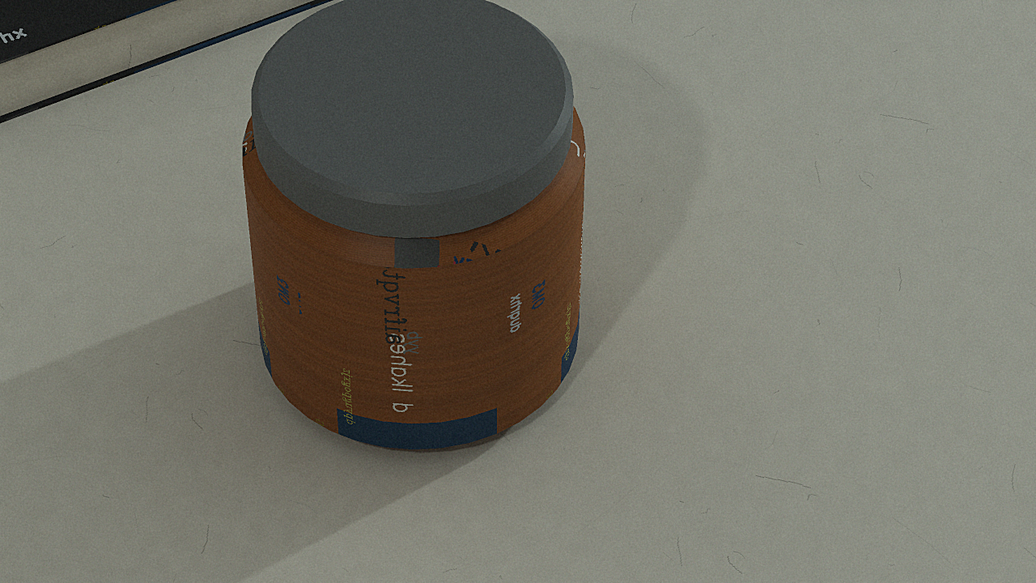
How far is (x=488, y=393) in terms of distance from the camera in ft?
2.108

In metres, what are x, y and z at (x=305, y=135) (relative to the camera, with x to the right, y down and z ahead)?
(-0.052, -0.038, 0.605)

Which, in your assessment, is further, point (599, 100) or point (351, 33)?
point (599, 100)

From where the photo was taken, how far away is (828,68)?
0.768 metres

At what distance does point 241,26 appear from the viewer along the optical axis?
77.7 centimetres

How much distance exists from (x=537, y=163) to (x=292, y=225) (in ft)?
0.206

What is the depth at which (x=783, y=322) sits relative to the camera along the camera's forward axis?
2.273ft

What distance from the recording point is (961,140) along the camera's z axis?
74.5 centimetres

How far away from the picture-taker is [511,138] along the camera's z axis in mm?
605

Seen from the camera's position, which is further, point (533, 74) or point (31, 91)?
point (31, 91)

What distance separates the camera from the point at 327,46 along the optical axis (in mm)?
628

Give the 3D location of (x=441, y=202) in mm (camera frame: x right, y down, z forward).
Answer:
(-18, -21, 592)

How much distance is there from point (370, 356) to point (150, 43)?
0.590 feet

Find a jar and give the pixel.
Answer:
(415, 219)

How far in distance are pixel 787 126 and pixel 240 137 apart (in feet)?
0.543

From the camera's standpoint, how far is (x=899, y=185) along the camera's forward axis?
0.732 m

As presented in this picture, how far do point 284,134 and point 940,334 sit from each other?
20.1cm
